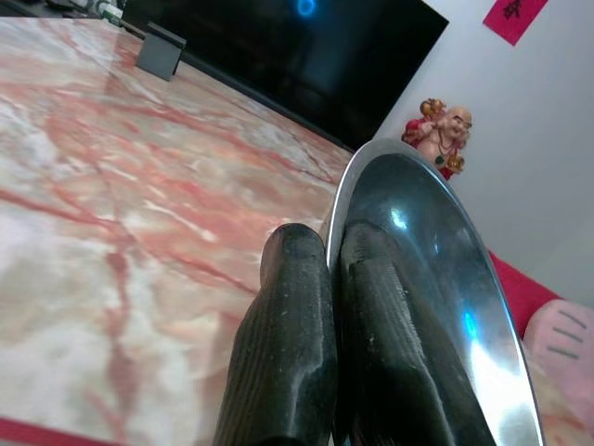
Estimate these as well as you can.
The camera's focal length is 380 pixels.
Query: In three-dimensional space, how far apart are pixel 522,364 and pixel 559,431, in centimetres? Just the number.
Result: 27.8
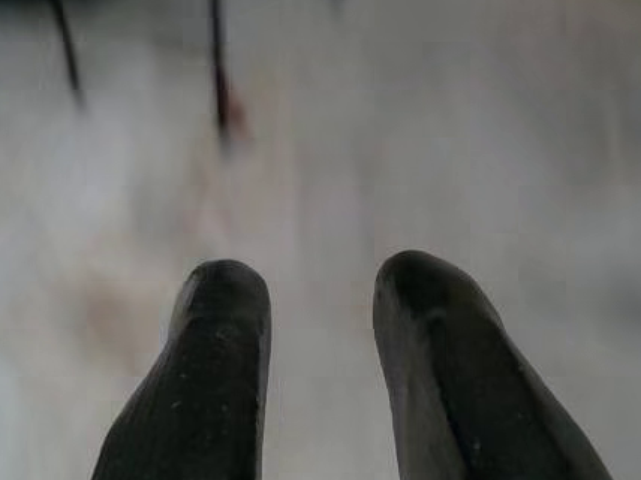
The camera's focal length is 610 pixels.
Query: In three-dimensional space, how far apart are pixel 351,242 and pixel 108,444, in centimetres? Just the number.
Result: 80.5
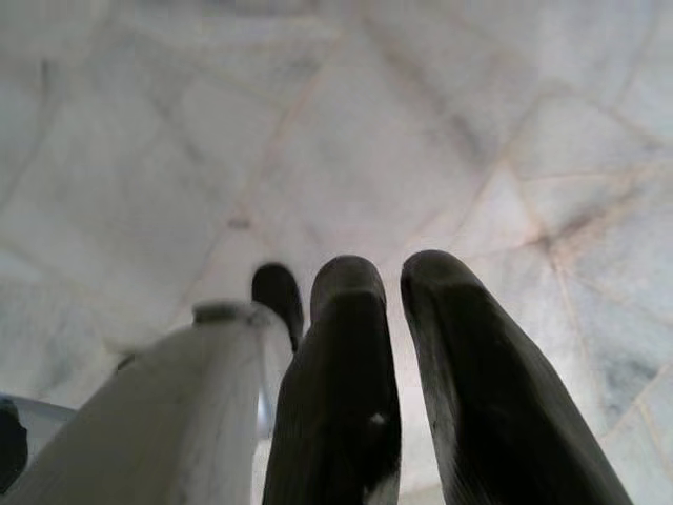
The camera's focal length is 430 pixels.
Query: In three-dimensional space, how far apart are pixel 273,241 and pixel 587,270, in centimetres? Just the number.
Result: 47.9
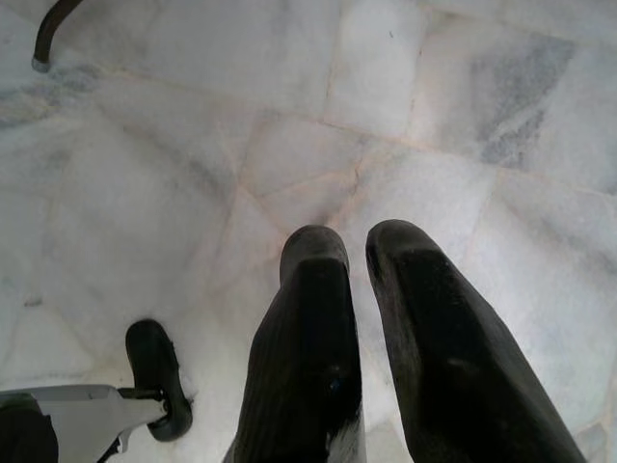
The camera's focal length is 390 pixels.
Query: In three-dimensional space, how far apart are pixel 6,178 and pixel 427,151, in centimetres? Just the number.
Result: 73.8
